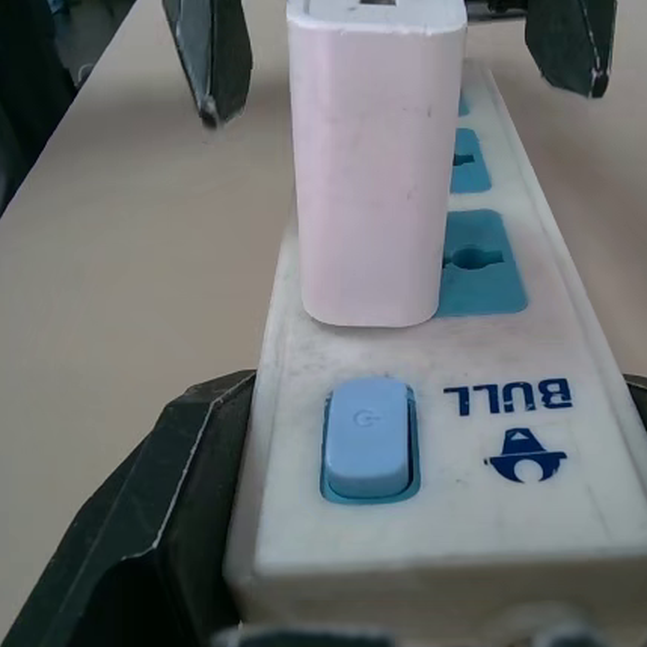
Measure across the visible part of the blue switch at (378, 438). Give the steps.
Real size ~ 1.1 cm
Edge pixels: (325, 438), (409, 438)
Apparent size = 409 - 325 = 84 px
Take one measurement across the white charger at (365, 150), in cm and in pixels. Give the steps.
Real size ~ 2.2 cm
Edge pixels: (294, 150), (453, 150)
Apparent size = 453 - 294 = 159 px
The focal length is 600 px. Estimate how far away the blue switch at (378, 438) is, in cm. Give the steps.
Depth = focal length * real size / apparent size = 600 * 1.1 / 84 = 7.9 cm
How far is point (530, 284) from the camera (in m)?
0.104
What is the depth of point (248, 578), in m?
0.067
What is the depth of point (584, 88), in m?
0.124
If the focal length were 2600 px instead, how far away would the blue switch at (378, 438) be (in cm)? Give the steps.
Depth = focal length * real size / apparent size = 2600 * 1.1 / 84 = 34.0 cm
